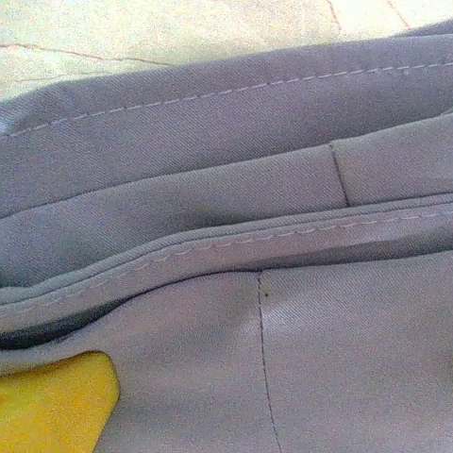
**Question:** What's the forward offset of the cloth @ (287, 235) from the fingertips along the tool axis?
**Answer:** 0.6 cm

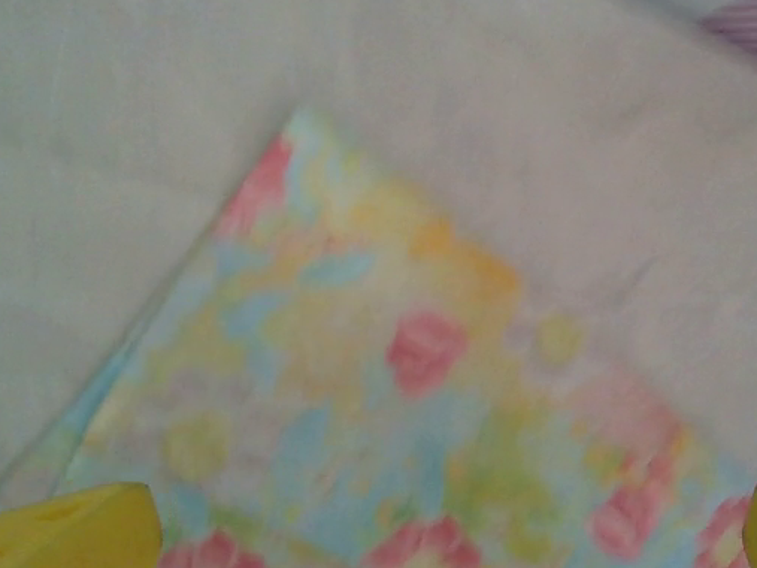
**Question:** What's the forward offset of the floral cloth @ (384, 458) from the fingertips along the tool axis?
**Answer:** 10.5 cm

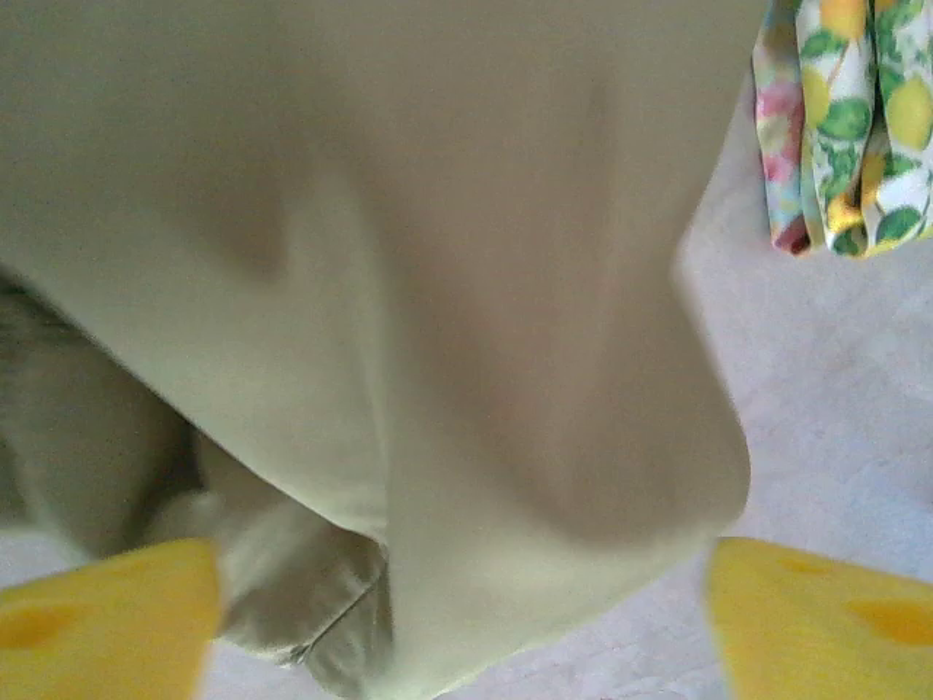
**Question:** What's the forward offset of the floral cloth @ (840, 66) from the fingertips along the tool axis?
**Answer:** 18.0 cm

